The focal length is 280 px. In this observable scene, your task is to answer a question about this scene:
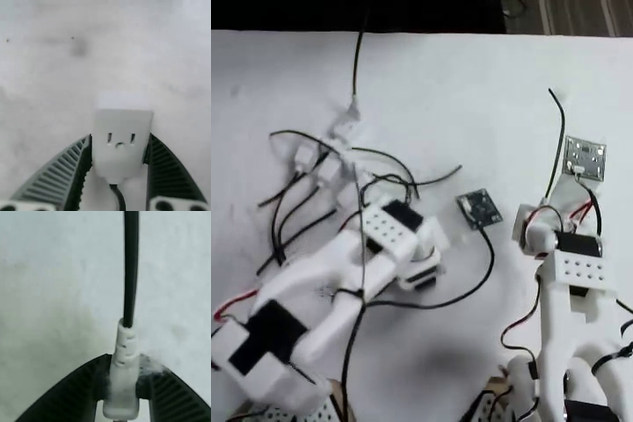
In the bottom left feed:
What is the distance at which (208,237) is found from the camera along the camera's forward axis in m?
0.172

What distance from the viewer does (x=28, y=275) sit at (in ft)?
0.619

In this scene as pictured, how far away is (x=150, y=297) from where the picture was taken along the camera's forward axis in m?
0.173

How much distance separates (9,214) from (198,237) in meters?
0.123

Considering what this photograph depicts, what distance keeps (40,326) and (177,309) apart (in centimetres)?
8.5

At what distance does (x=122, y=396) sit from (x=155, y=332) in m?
0.058

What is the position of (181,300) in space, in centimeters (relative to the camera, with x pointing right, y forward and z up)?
(4.6, 17.0, 1.0)

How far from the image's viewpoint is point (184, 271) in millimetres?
172

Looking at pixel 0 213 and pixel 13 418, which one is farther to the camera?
pixel 0 213

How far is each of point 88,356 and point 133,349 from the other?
0.216 ft

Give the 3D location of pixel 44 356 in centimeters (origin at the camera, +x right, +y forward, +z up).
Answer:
(-3.7, 17.9, -2.5)

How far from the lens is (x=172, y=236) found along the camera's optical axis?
0.176m

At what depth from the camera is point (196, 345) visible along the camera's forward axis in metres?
0.164

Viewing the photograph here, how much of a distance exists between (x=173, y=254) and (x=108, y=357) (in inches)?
3.29

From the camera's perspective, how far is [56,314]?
18.2cm

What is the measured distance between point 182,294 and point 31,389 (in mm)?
108

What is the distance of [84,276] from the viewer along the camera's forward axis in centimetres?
18.2

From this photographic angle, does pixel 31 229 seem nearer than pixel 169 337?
No

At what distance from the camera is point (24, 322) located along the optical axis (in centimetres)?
18.5

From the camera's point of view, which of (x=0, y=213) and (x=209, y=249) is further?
(x=0, y=213)

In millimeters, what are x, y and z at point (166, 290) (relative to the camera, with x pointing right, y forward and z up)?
(37, 172, 16)
